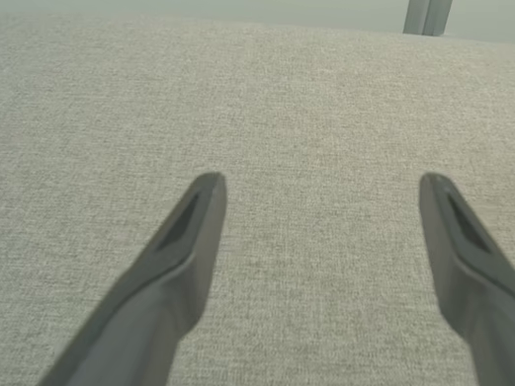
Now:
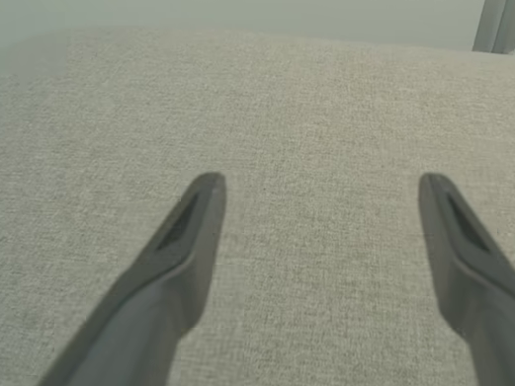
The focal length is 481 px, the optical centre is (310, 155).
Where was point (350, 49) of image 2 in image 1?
[270, 32]
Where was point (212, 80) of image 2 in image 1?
[122, 64]
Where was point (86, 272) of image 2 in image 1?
out of view
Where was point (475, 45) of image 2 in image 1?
[405, 28]
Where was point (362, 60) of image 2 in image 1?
[281, 42]
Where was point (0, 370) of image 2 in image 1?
out of view
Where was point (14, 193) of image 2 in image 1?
out of view
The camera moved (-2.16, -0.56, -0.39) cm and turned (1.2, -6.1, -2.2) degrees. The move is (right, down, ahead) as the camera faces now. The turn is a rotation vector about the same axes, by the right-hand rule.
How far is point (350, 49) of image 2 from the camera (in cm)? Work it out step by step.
Same point in image 1: (270, 32)
Lens distortion: small
With the camera's turn undone = (270, 32) rotated by (-1.2, 6.1, 2.2) degrees = (326, 43)
Disparity in x = 326 - 350 = -24 px
Pixels from centre = 326 - 310 = 16 px
Depth = (focal length * move right - pixels from centre * move ahead) / disparity = (481 * (-2.16) - 16 * (-0.39)) / (-24) = (-1038.96 - (-6.24)) / (-24) = -1032.72 / (-24) = 43.0 cm
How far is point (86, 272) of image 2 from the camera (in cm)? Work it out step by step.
Same point in image 1: out of view, so can't triangulate
Depth by eye ~ 21.4 cm
